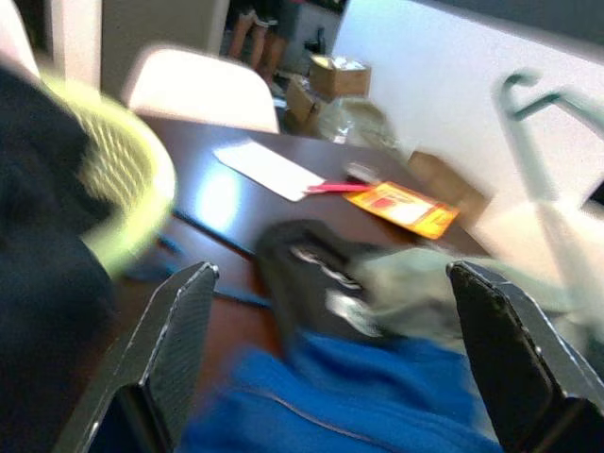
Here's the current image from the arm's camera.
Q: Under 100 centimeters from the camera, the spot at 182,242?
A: Yes
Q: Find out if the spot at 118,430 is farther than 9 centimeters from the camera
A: No
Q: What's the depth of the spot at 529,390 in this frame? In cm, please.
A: Roughly 7.2 centimeters
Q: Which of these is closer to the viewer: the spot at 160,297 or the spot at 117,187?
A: The spot at 160,297
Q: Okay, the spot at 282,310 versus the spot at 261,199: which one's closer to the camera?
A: The spot at 282,310
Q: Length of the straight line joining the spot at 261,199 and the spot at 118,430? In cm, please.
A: Roughly 49.7 centimeters
